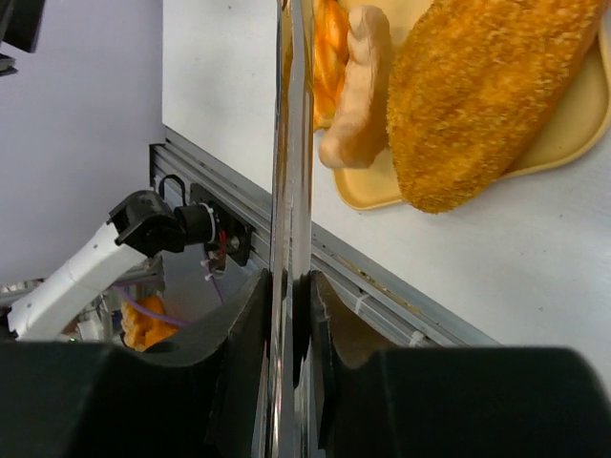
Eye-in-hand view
the surface at [427, 330] vs the surface at [292, 210] farther ... the surface at [427, 330]
true distance the surface at [9, 291] to the surface at [20, 222] ... 13.2 centimetres
the surface at [13, 247] to the surface at [391, 57] straight line ... 78.0 centimetres
nearest to cam (the surface at [391, 57]|the surface at [13, 247]) ... the surface at [391, 57]
the surface at [303, 287] depth (from camera) ... 13.2 centimetres
